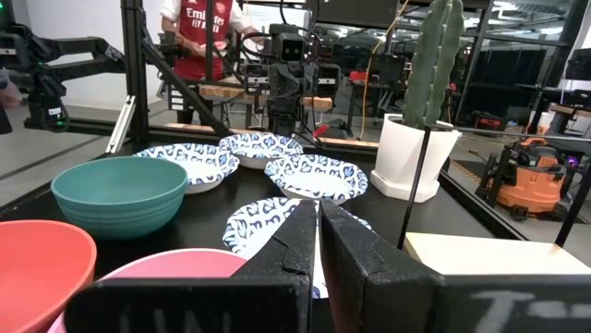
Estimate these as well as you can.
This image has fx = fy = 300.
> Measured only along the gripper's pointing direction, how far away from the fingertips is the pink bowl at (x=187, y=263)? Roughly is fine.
5 inches.
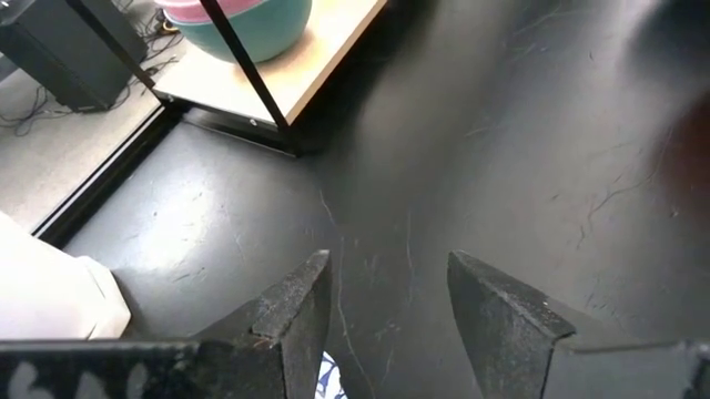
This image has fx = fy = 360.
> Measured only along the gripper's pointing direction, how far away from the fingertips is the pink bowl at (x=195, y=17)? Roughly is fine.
9 inches.
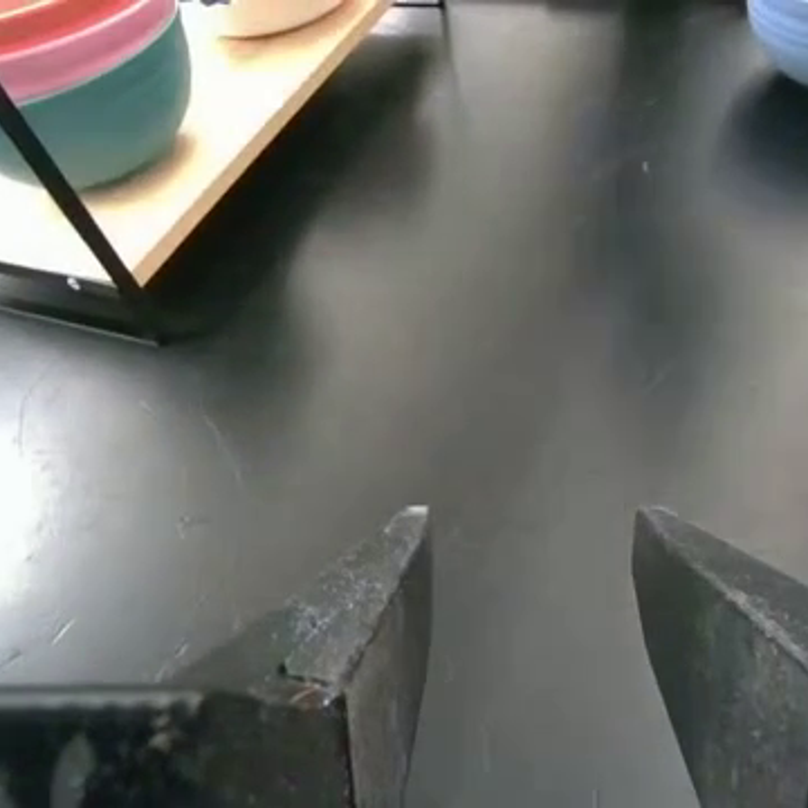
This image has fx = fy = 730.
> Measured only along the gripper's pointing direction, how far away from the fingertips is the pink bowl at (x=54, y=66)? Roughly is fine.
11 inches.
